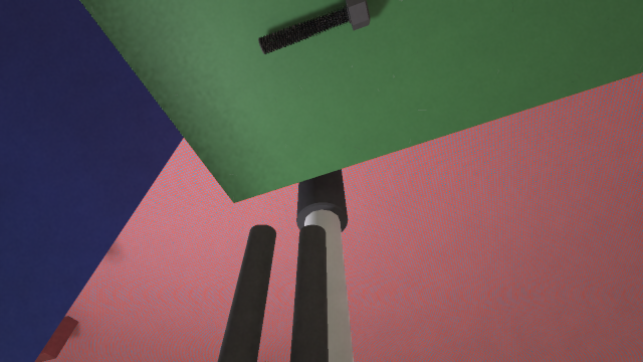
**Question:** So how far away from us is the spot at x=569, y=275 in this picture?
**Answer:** about 1.880 m

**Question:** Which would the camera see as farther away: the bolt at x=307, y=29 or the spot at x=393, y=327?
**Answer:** the spot at x=393, y=327

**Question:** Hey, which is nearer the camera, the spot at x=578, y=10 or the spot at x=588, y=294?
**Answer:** the spot at x=578, y=10

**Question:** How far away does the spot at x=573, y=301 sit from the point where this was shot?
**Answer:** about 2.069 m

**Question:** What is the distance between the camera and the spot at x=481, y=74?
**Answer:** about 0.397 m

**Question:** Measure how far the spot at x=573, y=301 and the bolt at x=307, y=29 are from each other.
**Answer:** about 2.633 m

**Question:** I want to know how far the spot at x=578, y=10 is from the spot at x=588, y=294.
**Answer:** about 2.415 m

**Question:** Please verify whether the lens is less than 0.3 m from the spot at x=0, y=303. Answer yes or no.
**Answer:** no

